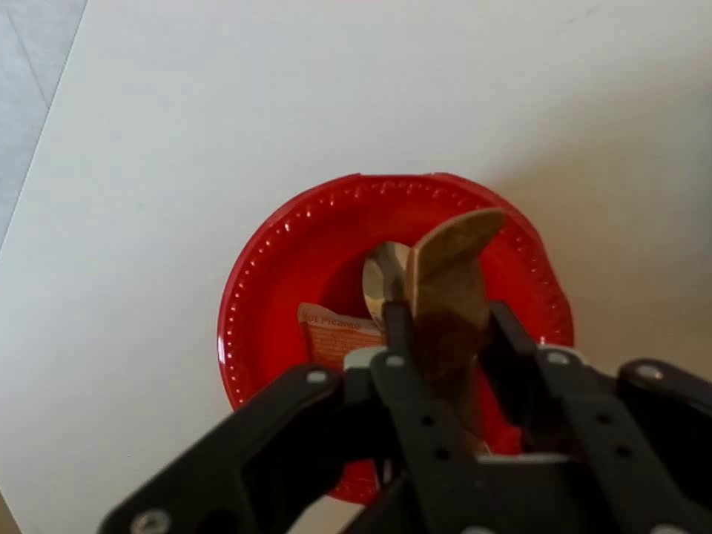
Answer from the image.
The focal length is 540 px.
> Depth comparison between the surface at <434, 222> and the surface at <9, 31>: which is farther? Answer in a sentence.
The surface at <9, 31>, it's more distant.
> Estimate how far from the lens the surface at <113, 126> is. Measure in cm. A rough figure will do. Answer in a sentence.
I'd estimate 27 cm.
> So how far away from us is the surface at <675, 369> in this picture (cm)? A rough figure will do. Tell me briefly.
Roughly 12 cm.
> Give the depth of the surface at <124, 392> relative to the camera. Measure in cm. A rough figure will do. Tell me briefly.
Roughly 29 cm.
